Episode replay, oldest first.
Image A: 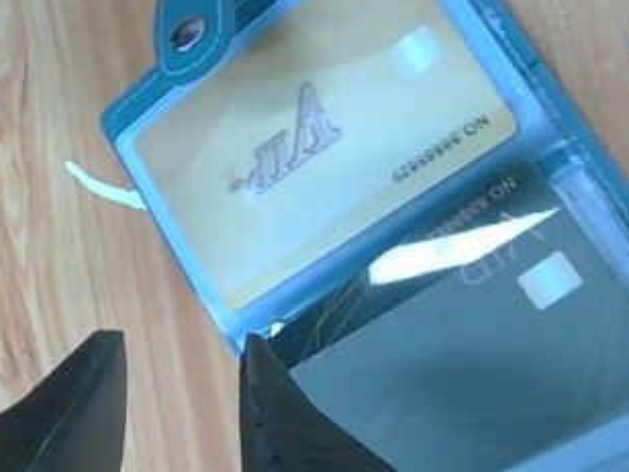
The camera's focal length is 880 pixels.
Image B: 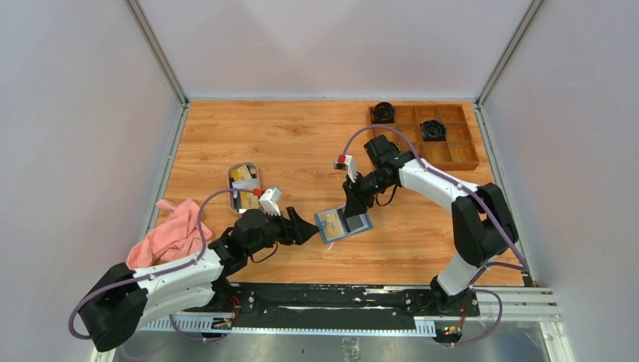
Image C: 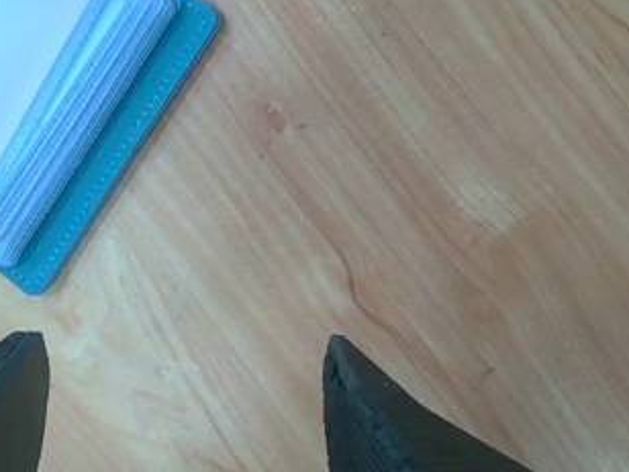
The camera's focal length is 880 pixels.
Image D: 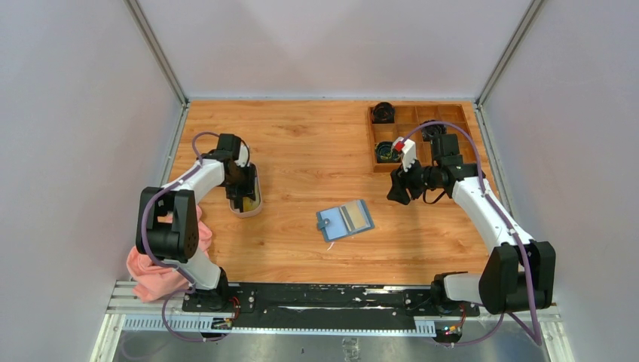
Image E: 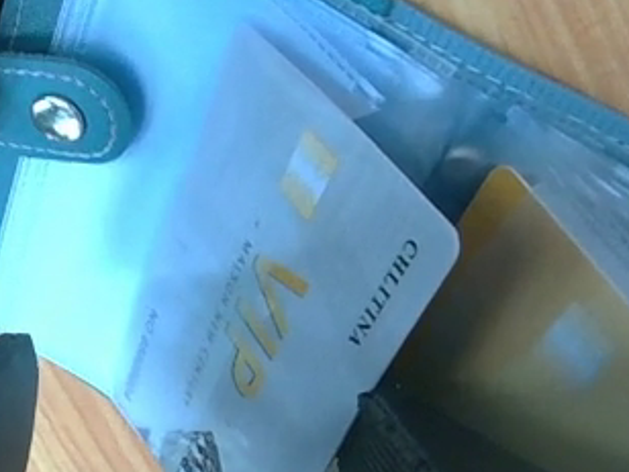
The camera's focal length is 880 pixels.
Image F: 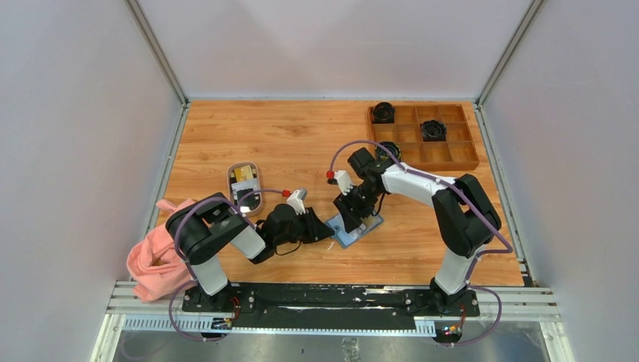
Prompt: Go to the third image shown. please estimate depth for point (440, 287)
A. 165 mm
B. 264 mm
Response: B

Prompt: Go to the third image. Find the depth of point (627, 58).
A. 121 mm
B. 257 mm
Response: B

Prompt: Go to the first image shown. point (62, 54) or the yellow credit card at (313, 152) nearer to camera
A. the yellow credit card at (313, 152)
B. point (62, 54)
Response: A

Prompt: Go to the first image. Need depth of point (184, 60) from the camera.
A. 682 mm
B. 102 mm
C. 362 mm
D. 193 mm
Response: D

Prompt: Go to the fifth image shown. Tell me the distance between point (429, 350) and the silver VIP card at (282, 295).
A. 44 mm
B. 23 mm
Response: B

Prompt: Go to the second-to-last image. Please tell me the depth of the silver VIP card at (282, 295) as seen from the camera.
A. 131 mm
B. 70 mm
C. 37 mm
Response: A

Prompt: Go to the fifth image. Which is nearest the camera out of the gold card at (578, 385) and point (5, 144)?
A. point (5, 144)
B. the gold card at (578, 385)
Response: B

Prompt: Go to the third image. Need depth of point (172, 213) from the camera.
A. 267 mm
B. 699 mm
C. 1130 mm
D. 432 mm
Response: A

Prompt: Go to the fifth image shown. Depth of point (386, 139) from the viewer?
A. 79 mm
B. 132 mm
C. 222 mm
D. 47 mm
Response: B

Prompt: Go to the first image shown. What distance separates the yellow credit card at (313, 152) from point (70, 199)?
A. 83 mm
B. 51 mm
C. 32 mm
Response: A

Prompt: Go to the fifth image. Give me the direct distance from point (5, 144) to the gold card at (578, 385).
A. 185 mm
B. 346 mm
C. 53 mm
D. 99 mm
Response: D

